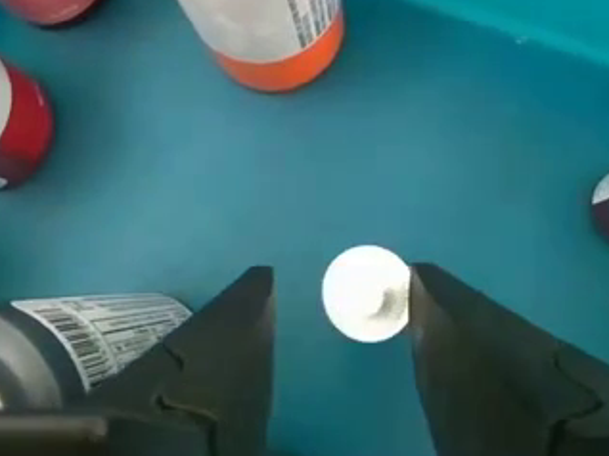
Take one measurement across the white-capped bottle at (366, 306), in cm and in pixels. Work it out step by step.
Real span ~ 1.8 cm
Endpoints: (366, 246), (366, 342)
Apparent span = 342 - 246 = 96 px
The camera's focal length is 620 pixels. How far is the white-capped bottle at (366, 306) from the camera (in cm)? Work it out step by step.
Distance from the camera = focal length * real span / apparent span = 620 * 1.8 / 96 = 11.6 cm
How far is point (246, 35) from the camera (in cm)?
13.0
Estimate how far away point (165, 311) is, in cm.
14.4
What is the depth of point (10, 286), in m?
0.167
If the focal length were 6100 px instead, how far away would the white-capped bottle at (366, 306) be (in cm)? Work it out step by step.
Distance from the camera = focal length * real span / apparent span = 6100 * 1.8 / 96 = 114.4 cm
